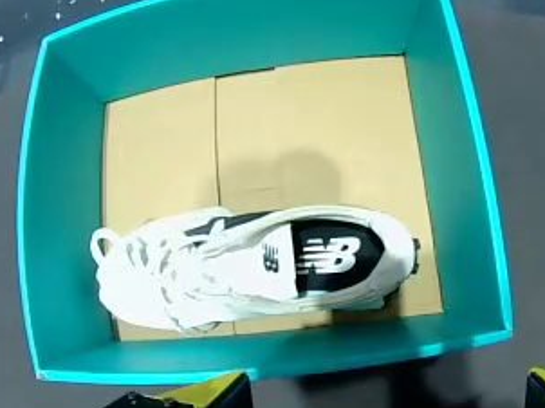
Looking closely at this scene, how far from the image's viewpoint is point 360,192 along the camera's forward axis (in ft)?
1.221

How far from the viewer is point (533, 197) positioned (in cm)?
35.3

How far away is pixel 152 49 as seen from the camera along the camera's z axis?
0.353m

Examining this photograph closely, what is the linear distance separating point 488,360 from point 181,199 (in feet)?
1.192

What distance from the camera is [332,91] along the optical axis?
39.4 centimetres

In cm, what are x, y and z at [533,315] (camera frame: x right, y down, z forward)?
(27.4, 11.9, 32.8)

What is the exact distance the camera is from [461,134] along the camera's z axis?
257 mm

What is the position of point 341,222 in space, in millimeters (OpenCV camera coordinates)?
(57, 15, 309)

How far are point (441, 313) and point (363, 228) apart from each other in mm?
119

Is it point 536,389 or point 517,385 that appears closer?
point 536,389

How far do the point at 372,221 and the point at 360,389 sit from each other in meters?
0.188

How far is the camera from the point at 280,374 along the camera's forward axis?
22.6cm

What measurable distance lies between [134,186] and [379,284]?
0.939 feet

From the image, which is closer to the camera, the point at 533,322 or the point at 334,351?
the point at 334,351

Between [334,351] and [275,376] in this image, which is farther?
[334,351]

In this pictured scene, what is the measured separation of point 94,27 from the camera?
1.002ft

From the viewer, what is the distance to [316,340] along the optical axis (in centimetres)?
28.9

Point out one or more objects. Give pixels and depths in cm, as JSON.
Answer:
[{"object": "white sneaker", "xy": [255, 269], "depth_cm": 27.5}]
